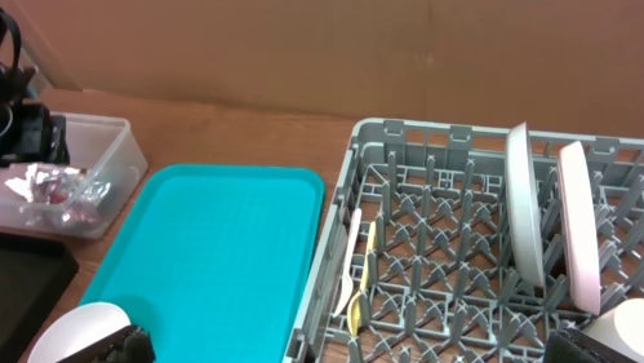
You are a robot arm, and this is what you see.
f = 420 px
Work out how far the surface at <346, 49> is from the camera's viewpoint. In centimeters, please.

67.4 centimeters.

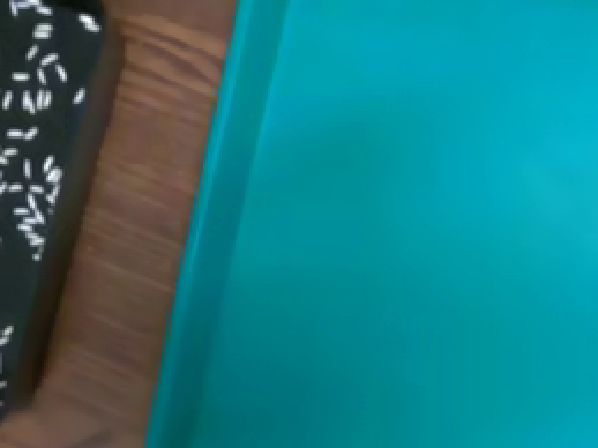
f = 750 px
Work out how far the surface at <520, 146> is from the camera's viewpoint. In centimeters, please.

28.1 centimeters.

